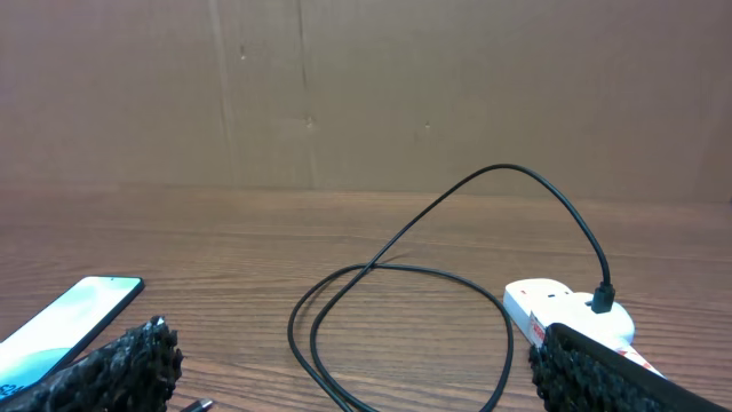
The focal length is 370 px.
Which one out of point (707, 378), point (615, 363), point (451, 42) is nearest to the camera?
point (615, 363)

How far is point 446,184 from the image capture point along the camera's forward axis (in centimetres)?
61.8

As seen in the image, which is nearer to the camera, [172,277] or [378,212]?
[172,277]

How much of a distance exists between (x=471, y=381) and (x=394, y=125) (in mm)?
401

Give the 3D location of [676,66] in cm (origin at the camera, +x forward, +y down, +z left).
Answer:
(50.4, -18.8, -43.0)

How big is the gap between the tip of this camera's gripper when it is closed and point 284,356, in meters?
0.258

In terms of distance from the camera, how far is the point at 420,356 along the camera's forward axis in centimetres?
32.0

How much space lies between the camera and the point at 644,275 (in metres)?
0.413

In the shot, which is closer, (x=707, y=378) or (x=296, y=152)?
(x=707, y=378)

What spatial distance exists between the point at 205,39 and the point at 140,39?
0.113 meters

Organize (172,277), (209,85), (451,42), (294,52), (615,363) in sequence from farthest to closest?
(209,85) > (294,52) > (451,42) > (172,277) > (615,363)

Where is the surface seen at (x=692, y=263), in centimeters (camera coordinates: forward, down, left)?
(42.9, 6.9, -38.5)

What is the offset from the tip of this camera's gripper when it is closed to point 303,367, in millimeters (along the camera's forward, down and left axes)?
(214, 102, 49)

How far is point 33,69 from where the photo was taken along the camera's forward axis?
642 millimetres

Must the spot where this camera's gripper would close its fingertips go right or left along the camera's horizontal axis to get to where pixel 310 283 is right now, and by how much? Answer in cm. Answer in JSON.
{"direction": "left", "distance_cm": 5.8}

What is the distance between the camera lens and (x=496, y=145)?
1.906 ft

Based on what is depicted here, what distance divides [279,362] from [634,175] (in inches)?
22.86

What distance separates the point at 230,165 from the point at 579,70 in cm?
57.3

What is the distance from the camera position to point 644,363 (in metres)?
0.270

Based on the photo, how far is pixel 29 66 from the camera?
0.641m

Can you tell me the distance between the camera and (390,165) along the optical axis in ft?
2.029

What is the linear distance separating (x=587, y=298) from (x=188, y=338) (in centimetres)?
35.6

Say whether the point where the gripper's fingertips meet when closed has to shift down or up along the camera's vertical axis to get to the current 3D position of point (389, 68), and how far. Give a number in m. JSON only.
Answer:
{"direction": "up", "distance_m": 0.240}

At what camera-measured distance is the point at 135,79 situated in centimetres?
62.3

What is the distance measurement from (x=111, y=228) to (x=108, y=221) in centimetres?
3.3

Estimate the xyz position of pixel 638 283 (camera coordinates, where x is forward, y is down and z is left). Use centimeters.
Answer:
(39.9, 8.6, -30.0)

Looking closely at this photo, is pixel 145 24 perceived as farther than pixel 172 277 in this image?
Yes
